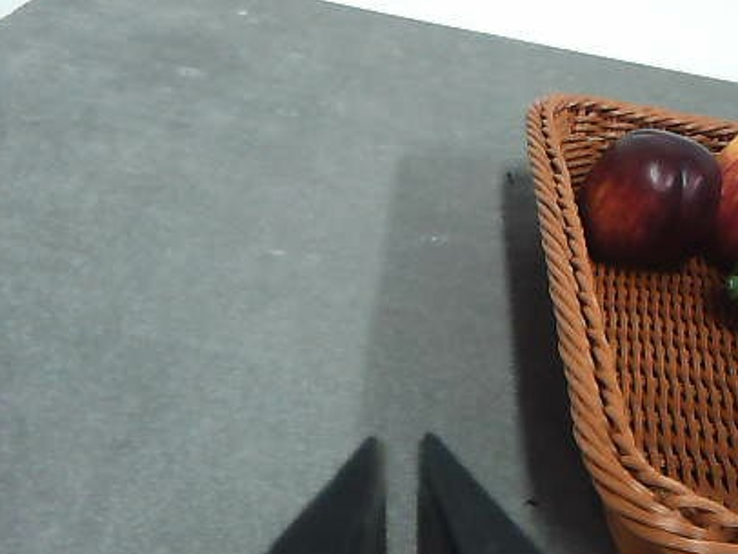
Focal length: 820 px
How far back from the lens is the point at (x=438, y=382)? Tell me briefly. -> Seen from the camera, the point at (x=438, y=382) lies at a depth of 31.6 centimeters.
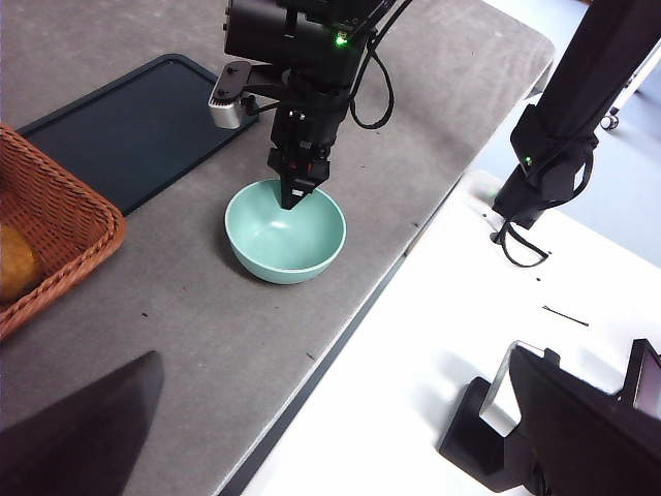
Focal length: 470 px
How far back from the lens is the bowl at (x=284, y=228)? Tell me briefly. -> Seen from the camera, the bowl at (x=284, y=228) lies at a depth of 51.6 centimeters.
